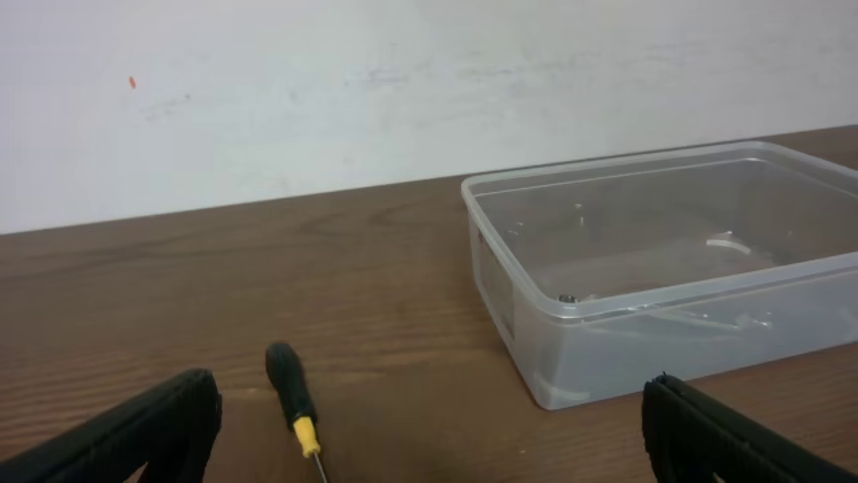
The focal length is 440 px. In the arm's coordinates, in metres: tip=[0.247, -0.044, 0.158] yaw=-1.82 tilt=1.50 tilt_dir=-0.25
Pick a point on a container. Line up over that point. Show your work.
Container: pixel (665, 260)
Spot straight below the gripper: below the picture
Offset right in the picture ≈ 0.221 m
Offset up in the picture ≈ 0.290 m
Picture right, in the arm's axes = (cos(yaw), sin(yaw)) = (cos(-1.82), sin(-1.82)) = (-0.247, -0.969)
Picture up, in the arm's axes = (-sin(yaw), cos(yaw)) = (0.969, -0.247)
Move = offset right × picture right + offset up × picture up = 0.221 × (-0.247, -0.969) + 0.290 × (0.969, -0.247) = (0.226, -0.286) m
Goal = tip + move = (0.247, -0.044) + (0.226, -0.286) = (0.473, -0.330) m
Distance to move = √(0.226² + (-0.286)²) = 0.365 m
Lined up to begin with (within 0.02 m)? 0.365 ≥ 0.02, so no
